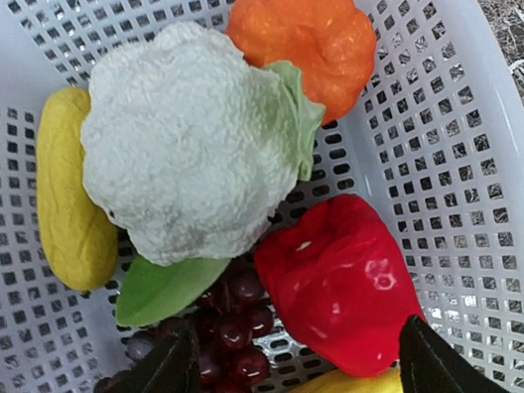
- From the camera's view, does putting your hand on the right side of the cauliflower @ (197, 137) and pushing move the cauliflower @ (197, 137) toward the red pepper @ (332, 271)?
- No
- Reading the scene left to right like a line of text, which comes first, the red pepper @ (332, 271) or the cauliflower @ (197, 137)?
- The cauliflower
